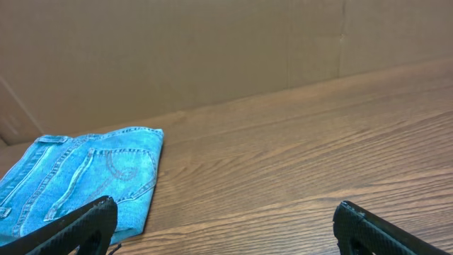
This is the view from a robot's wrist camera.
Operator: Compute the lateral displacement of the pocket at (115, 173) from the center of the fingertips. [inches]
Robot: Lining my fingers up with the pocket at (115, 173) takes a sideways move of 6.8 inches to the left.
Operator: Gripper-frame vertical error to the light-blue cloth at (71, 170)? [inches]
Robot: The up/down move of the end effector in its own frame that lines it up with the light-blue cloth at (71, 170) is 6.0 inches down.
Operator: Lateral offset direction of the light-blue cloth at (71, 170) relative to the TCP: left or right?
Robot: Horizontally, the light-blue cloth at (71, 170) is offset from the gripper to the left.
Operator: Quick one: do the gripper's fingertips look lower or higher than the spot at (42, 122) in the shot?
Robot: The gripper's fingertips are lower in the shot.
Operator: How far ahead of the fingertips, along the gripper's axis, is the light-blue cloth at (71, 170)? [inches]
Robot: The forward offset of the light-blue cloth at (71, 170) from the gripper's fingertips along the gripper's pointing direction is 9.0 inches.
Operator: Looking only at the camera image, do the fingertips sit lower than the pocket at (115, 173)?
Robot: Yes.
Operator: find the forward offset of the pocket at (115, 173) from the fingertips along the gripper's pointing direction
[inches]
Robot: The approach-axis offset between the TCP and the pocket at (115, 173) is 8.6 inches.
